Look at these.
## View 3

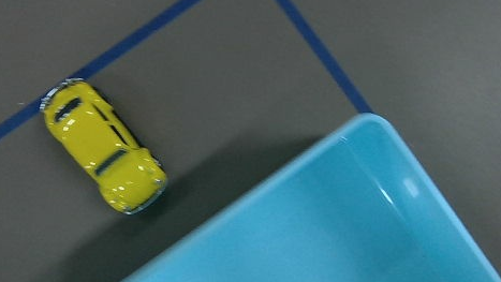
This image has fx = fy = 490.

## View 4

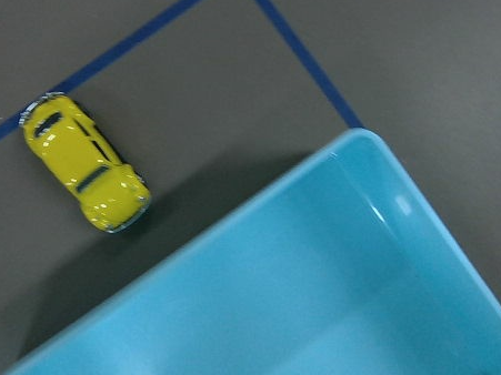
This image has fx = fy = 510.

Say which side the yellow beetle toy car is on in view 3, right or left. left
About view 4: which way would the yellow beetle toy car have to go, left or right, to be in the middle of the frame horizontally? right
